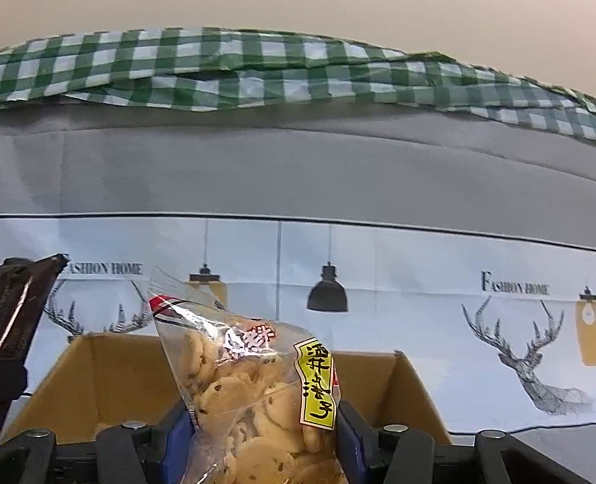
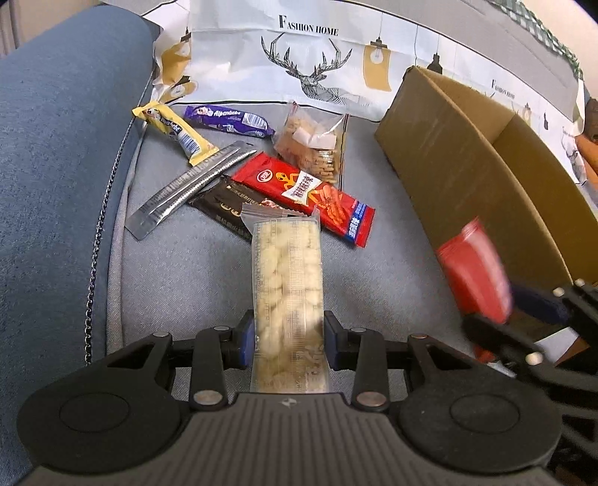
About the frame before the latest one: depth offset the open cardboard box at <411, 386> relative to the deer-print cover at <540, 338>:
-0.271 m
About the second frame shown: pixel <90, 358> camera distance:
0.135 m
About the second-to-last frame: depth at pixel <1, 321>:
0.164 m
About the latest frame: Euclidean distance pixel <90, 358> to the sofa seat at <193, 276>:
0.108 m
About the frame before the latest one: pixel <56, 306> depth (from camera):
0.557 m
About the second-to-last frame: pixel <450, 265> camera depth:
0.620 m
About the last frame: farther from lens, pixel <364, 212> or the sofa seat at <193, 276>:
pixel <364, 212>
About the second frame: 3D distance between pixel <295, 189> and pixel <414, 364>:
0.224 m
